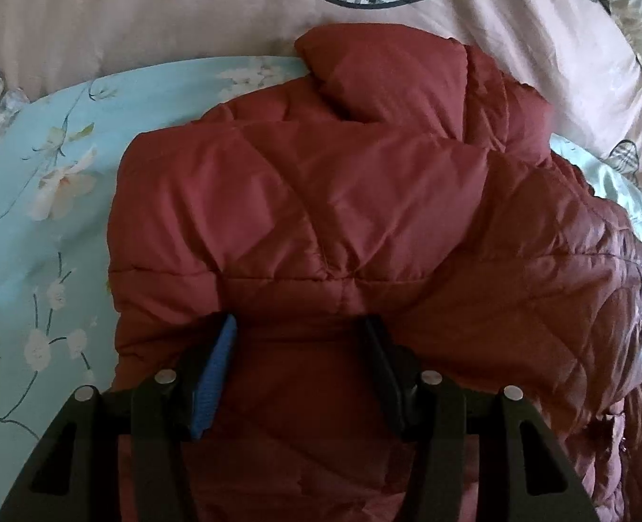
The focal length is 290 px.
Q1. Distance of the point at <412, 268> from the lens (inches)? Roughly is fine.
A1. 4

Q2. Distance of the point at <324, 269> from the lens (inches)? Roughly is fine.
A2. 4

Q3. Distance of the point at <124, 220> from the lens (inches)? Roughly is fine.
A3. 4

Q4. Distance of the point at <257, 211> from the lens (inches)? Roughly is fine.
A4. 4

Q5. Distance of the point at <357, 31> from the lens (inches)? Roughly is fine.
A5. 6

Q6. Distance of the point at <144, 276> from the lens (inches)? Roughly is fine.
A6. 4

